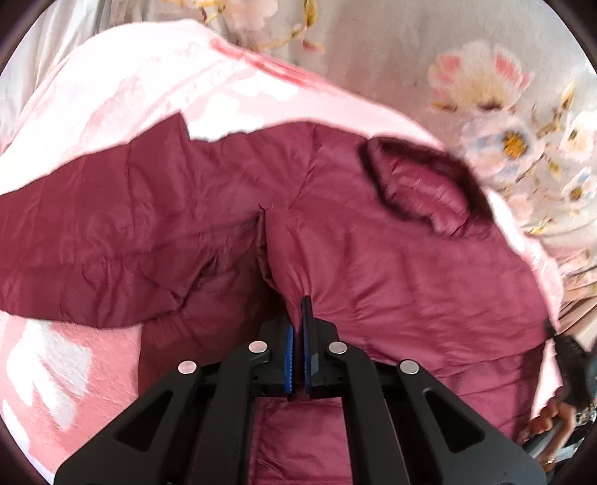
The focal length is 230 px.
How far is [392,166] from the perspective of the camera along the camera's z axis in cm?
27.7

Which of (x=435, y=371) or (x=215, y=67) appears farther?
(x=215, y=67)

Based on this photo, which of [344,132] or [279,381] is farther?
[344,132]

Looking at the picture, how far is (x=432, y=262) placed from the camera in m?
0.213

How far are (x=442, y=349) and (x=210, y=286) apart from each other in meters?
0.198

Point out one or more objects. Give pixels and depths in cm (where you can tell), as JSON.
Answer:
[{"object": "grey floral sheet", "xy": [496, 112]}, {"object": "pink blanket", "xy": [123, 97]}, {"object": "collar", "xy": [421, 186], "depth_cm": 28.0}]

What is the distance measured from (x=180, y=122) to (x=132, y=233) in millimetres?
108

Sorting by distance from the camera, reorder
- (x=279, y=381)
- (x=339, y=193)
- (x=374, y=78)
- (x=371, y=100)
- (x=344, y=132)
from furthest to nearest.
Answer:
(x=371, y=100) → (x=374, y=78) → (x=344, y=132) → (x=339, y=193) → (x=279, y=381)

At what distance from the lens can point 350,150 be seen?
0.254 metres

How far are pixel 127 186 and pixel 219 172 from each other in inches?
3.27

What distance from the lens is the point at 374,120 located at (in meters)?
0.331

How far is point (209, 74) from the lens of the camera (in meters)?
0.266

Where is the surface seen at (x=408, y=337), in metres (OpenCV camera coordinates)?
(0.087, 0.075, 0.155)

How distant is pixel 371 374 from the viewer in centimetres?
6.1

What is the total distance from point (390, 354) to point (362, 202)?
0.146 meters

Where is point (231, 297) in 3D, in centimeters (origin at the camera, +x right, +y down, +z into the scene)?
(-4.2, 3.4, 13.7)

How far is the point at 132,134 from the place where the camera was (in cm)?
19.9

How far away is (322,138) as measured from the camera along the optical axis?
9.76 inches
